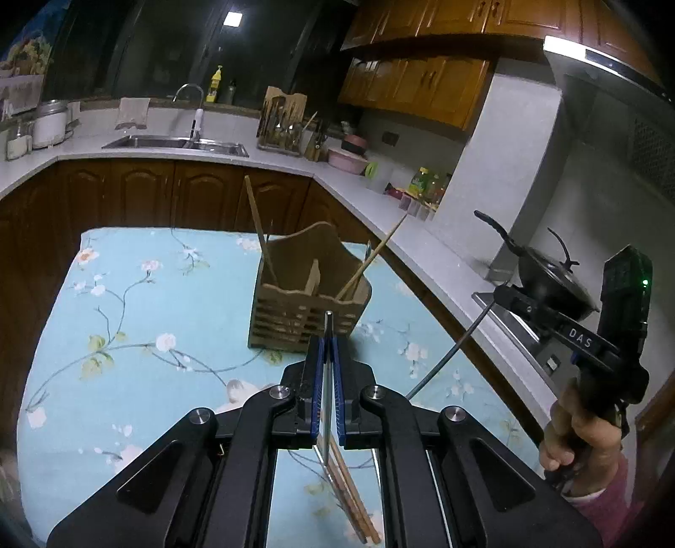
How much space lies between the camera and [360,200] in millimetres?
1076

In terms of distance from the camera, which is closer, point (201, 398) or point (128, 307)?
point (201, 398)

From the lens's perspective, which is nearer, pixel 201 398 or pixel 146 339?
pixel 201 398

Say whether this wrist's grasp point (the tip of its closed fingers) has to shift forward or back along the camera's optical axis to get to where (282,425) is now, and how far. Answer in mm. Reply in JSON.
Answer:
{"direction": "back", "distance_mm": 64}

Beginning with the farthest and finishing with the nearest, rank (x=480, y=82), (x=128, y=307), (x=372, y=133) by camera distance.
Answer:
1. (x=372, y=133)
2. (x=480, y=82)
3. (x=128, y=307)

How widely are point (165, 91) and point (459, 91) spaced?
1.747 m

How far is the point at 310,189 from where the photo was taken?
132.3cm

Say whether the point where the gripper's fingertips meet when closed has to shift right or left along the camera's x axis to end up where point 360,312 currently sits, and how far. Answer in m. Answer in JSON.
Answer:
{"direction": "right", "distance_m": 0.047}

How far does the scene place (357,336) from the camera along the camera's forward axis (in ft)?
1.484

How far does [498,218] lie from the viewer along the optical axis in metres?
0.742

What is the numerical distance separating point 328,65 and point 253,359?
80.37 inches

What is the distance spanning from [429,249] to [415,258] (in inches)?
5.80

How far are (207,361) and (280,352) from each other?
11.0 cm

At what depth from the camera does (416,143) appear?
1363 mm

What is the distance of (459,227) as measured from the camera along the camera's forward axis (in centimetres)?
89.5

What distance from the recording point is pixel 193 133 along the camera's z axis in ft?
4.089

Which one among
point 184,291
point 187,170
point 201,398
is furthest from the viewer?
point 187,170

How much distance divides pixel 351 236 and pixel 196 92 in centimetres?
137.2

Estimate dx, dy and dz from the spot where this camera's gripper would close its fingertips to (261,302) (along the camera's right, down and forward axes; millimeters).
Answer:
(-79, -3, 187)

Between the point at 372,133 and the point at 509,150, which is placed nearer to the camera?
the point at 509,150

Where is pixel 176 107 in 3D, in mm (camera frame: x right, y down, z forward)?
(-937, -1071, 1190)

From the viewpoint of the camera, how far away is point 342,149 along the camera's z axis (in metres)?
1.640

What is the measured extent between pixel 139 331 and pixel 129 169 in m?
1.057

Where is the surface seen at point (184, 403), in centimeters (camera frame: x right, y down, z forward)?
(-16.7, 15.1, 25.2)

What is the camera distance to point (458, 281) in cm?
69.0

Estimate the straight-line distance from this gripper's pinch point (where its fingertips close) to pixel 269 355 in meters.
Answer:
0.257

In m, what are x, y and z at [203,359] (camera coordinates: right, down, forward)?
(-0.164, 0.112, 0.314)
